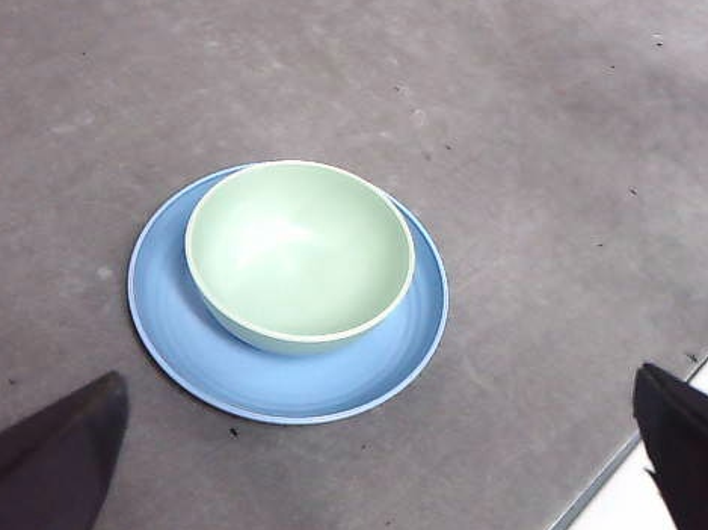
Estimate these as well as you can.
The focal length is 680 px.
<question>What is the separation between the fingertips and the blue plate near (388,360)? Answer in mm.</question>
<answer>311 mm</answer>
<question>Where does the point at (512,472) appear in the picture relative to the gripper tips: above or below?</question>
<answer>below</answer>
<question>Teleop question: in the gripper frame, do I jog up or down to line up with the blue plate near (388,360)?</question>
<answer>down</answer>
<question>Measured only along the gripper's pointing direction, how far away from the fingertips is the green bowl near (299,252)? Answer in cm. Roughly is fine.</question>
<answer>33 cm</answer>
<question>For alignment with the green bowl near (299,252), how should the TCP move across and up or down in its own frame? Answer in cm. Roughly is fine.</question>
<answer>6 cm left, 11 cm down</answer>
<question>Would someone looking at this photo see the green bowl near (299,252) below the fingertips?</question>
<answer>no</answer>
